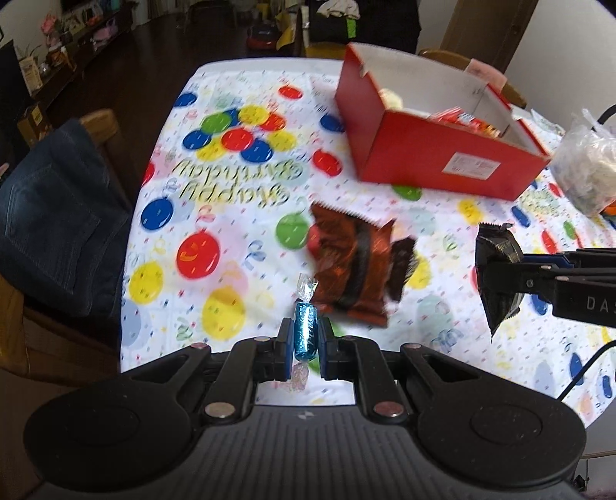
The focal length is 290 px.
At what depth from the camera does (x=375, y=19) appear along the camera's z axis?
1.371m

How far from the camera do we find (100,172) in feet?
1.237

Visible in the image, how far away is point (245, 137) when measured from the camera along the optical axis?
35.4 centimetres

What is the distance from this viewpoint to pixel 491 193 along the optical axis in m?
0.353

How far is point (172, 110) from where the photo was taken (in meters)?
0.377

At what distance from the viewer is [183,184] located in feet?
0.998

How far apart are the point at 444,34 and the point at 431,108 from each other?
6.720 ft

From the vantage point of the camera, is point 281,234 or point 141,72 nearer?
point 281,234

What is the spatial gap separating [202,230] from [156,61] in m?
2.688

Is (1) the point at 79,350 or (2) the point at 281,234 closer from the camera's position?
(2) the point at 281,234

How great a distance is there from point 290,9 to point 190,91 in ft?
6.693

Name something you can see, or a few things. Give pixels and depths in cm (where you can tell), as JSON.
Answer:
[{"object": "brown-orange snack packet", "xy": [349, 269], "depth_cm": 22.2}, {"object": "balloon-print birthday tablecloth", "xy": [231, 215], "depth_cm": 28.8}, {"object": "chair", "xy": [104, 130], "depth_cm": 37.3}, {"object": "blue-wrapped candy", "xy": [305, 334], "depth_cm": 13.6}, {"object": "clear plastic bag", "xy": [589, 169]}]

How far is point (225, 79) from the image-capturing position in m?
0.434

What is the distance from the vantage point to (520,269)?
0.436 feet

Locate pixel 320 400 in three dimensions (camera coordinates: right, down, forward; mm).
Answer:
(12, 118, 213)

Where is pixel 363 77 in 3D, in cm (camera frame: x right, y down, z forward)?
(7.2, -21.8, 29.9)

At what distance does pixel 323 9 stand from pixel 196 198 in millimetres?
1800
